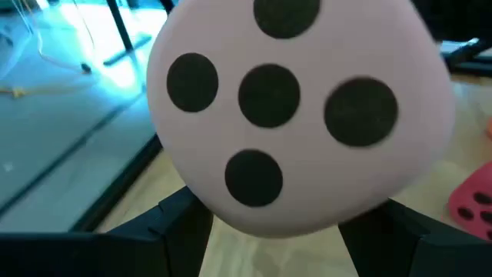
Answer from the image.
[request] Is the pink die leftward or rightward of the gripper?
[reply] right
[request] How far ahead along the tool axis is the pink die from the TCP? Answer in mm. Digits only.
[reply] 165
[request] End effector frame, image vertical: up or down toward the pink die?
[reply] down
